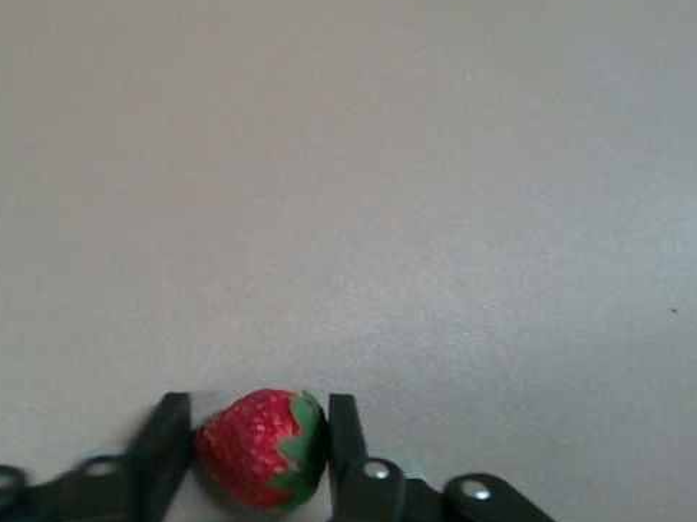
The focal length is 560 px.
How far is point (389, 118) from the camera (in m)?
0.22
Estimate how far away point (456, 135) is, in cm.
22.5
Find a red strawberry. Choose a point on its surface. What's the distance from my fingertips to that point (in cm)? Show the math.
Where the fingertips would meet: at (257, 445), depth ≈ 16.4 cm
Red strawberry: at (261, 448), depth ≈ 13.5 cm
Forward = object depth − fingertip depth = 13.5 − 16.4 = -2.9 cm
Right of the fingertips ≈ 0.3 cm
Down from the fingertips ≈ -1.0 cm
Straight-line distance = √(forward² + right² + down²) = √((-2.9)² + 0.3² + (-1.0)²) = 3.1 cm
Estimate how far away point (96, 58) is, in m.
0.20
